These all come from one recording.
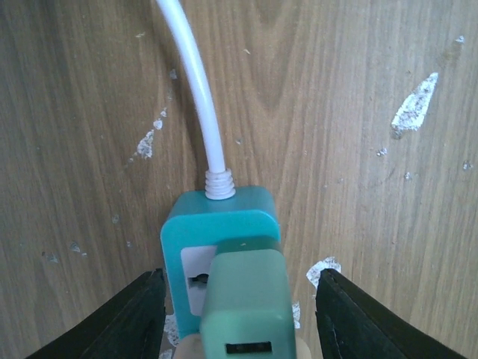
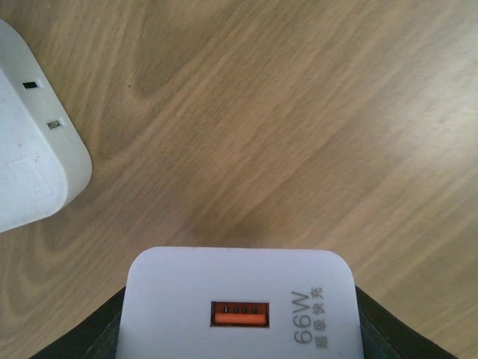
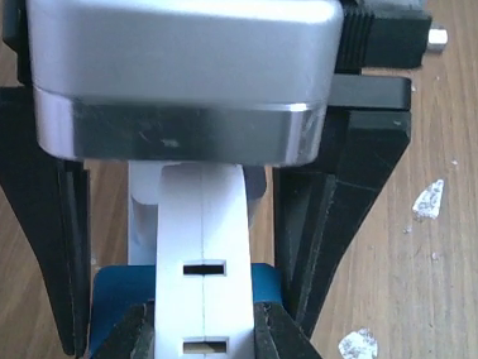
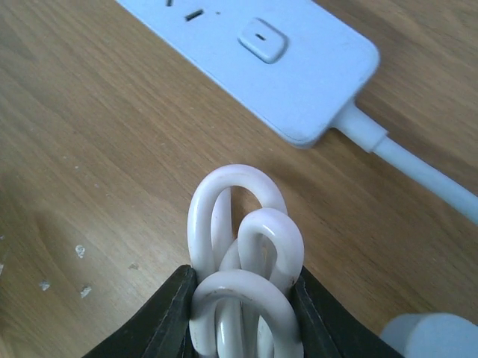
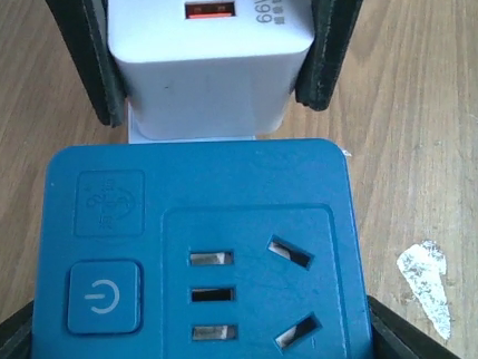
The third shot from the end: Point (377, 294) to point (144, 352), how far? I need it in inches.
roughly 7.7 inches
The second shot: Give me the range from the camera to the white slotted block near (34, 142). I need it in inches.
roughly 3.4 inches
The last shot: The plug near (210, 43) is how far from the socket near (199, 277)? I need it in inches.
roughly 2.2 inches
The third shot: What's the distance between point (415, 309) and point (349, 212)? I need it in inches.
roughly 5.1 inches
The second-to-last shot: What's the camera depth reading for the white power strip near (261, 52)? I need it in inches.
roughly 4.1 inches
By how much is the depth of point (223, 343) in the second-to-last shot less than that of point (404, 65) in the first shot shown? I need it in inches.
1.5 inches
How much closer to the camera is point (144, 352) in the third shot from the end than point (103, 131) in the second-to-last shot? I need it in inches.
3.1 inches
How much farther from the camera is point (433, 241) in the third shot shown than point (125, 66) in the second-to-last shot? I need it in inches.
4.5 inches
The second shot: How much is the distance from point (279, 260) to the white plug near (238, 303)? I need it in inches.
roughly 0.5 inches
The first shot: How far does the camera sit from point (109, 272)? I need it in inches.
roughly 6.3 inches
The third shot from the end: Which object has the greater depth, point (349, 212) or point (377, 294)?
point (377, 294)
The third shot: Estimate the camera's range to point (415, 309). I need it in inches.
roughly 9.8 inches
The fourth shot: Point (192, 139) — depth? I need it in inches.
roughly 5.6 inches
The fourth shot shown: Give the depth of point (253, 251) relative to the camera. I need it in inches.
roughly 3.7 inches
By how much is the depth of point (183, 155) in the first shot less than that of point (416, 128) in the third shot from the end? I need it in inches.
6.3 inches
